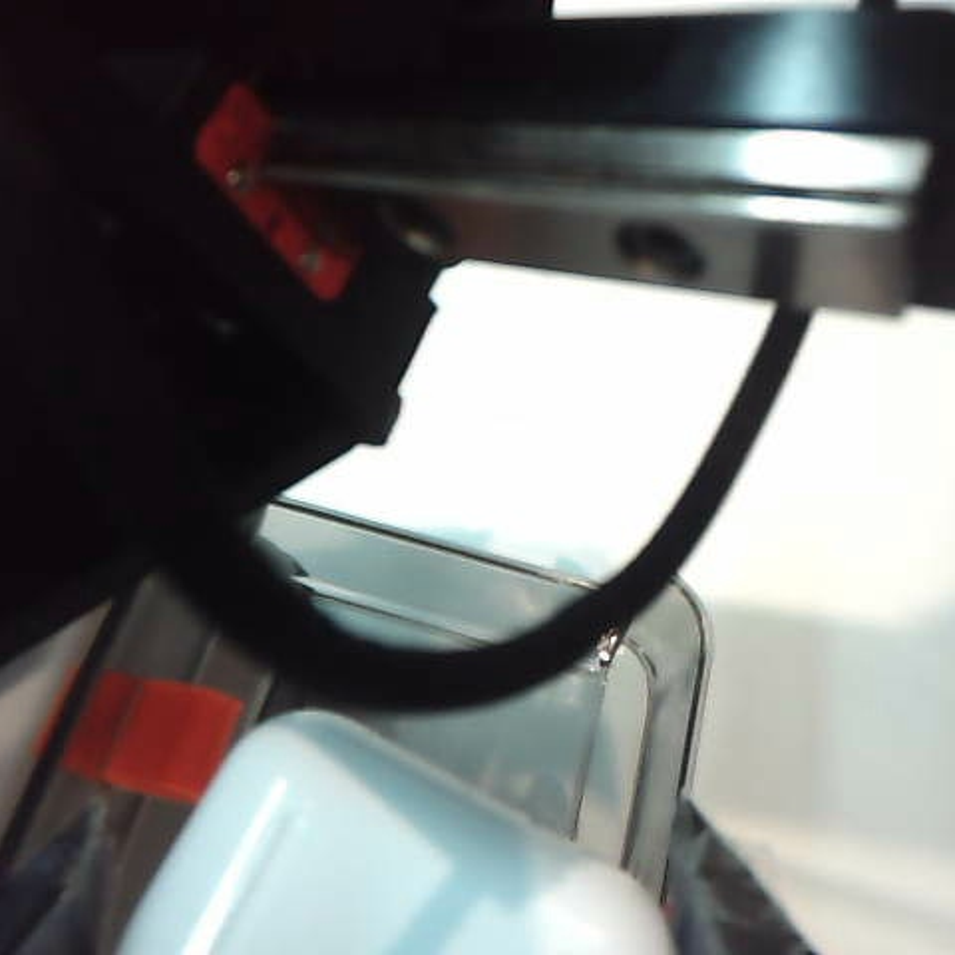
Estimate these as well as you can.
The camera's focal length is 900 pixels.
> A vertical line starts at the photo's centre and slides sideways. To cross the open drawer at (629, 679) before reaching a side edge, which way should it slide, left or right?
Right.
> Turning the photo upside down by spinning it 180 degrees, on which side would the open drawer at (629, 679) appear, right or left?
Left.
